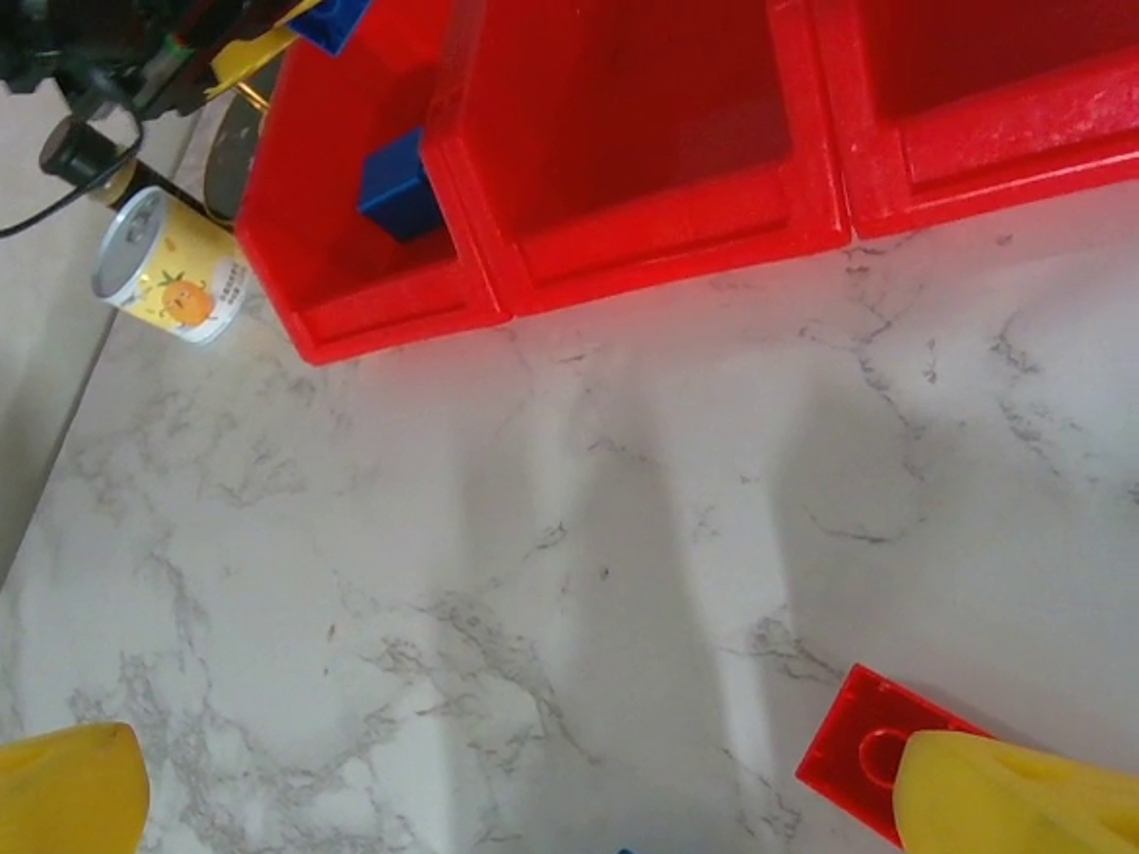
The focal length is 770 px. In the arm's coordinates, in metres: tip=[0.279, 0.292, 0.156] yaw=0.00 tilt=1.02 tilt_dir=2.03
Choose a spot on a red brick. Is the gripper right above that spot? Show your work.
Red brick: at (862, 747)
Where the gripper would land: (821, 800)
Error right in the image ≈ 0.011 m
Error up in the image ≈ 0.011 m
Image right, in the arm's axes = (cos(yaw), sin(yaw)) = (cos(0.00), sin(0.00)) = (1.000, 0.000)
Image up, in the arm's axes = (-sin(yaw), cos(yaw)) = (0.000, 1.000)
Move = error right × image right + error up × image up = 0.011 × (1.000, 0.000) + 0.011 × (0.000, 1.000) = (0.011, 0.011) m
Target = tip + move = (0.279, 0.292) + (0.011, 0.011) = (0.290, 0.303) m
Distance to move = √(0.011² + 0.011²) = 0.016 m
Lined up (within 0.02 m)? 0.016 < 0.02, so yes
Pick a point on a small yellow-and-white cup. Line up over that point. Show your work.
Small yellow-and-white cup: at (170, 273)
Where the gripper would land: (821, 800)
Error right in the image ≈ -0.308 m
Error up in the image ≈ 0.282 m
Image right, in the arm's axes = (cos(yaw), sin(yaw)) = (cos(0.00), sin(0.00)) = (1.000, 0.000)
Image up, in the arm's axes = (-sin(yaw), cos(yaw)) = (0.000, 1.000)
Move = error right × image right + error up × image up = -0.308 × (1.000, 0.000) + 0.282 × (0.000, 1.000) = (-0.308, 0.282) m
Target = tip + move = (0.279, 0.292) + (-0.308, 0.282) = (-0.029, 0.574) m
Distance to move = √((-0.308)² + 0.282²) = 0.418 m
Lined up already (within 0.02 m)? 0.418 ≥ 0.02, so no
